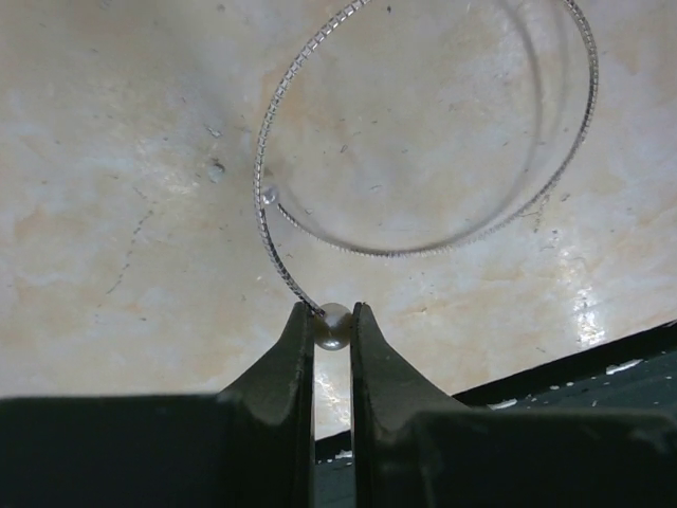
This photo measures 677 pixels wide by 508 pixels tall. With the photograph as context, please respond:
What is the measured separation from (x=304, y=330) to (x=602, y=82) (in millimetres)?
137

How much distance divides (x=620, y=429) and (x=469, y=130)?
0.150 metres

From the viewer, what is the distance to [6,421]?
3.2cm

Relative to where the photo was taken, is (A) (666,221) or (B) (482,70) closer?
(B) (482,70)

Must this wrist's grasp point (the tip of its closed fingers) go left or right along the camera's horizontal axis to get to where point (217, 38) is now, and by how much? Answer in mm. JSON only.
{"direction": "left", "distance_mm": 38}

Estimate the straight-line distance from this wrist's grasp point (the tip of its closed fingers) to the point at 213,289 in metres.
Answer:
0.075

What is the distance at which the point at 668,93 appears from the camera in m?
0.163

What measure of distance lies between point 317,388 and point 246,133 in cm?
13.8

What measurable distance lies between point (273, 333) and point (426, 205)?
94 millimetres

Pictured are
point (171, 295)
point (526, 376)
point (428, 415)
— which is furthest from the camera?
point (526, 376)

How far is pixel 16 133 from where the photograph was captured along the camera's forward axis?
16.1cm

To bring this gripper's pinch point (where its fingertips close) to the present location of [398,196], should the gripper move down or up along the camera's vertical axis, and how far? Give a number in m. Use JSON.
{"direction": "up", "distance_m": 0.042}

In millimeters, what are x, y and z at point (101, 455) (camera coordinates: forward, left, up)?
(31, 16, -14)

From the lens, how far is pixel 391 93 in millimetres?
159

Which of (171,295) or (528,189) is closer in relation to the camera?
(528,189)

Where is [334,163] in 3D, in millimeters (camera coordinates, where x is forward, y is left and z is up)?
(172, 1, 34)

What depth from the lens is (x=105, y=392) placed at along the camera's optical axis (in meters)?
0.234

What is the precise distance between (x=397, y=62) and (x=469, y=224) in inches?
2.83

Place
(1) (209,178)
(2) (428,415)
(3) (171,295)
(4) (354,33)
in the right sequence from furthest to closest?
(3) (171,295) > (1) (209,178) > (4) (354,33) > (2) (428,415)

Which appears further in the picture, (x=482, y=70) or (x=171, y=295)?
(x=171, y=295)

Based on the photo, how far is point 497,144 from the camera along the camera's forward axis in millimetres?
171

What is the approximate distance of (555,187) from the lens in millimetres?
182

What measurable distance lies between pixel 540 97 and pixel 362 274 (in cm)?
9.7

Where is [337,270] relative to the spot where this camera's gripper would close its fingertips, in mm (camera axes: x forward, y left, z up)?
(49, -1, 12)

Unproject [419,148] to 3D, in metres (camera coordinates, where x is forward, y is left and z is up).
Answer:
(0.170, -0.030, 0.039)

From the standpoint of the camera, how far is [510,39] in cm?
15.1

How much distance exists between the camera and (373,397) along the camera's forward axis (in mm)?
75
